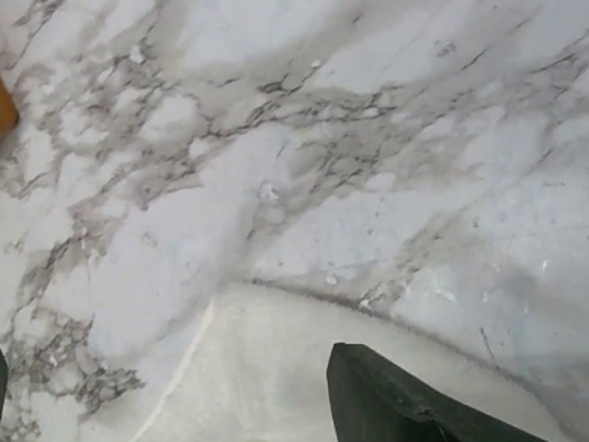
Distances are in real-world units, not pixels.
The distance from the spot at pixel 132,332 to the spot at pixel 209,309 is 0.064m.
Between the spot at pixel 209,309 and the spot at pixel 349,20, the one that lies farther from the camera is the spot at pixel 209,309.
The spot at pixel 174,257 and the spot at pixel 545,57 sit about 0.196m from each other.
